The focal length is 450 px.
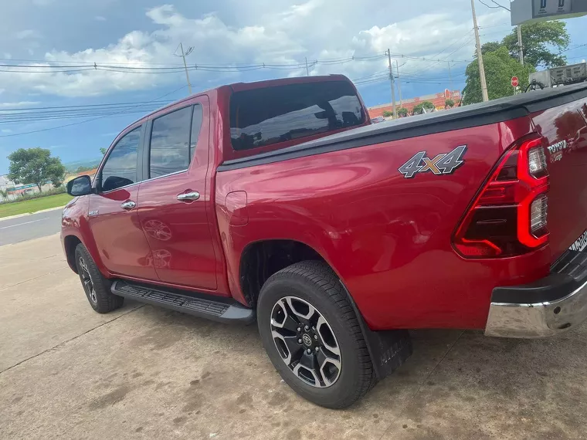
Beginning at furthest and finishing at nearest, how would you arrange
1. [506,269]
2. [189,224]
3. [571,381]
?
[189,224]
[571,381]
[506,269]

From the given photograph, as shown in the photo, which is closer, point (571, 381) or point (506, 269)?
point (506, 269)

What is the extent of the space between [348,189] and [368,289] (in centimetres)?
49

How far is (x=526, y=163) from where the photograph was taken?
1.72 m

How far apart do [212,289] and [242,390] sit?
0.74m

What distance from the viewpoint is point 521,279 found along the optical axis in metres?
1.80

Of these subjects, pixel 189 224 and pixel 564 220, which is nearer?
pixel 564 220

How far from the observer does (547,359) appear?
2.71m

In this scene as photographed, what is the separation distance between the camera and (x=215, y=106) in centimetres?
308

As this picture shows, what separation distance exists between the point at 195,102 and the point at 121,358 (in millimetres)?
2148

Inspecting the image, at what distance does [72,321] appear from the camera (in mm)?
4840

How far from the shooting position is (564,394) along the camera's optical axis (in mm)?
2361

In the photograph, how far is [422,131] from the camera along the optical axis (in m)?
1.88

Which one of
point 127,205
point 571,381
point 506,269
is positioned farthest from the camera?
point 127,205

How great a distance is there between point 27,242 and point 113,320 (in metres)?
8.88

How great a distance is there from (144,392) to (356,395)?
5.05 feet

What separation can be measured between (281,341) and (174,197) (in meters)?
1.29

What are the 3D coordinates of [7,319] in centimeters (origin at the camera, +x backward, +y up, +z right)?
(-529, -115, -333)

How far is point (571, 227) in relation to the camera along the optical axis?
2123 mm

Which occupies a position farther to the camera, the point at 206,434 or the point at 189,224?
the point at 189,224

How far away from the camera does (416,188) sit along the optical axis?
6.18ft

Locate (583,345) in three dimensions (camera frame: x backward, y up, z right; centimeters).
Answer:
(-281, -78, 180)

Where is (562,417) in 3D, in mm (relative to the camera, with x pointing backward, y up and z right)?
(-2191, -952, 1299)
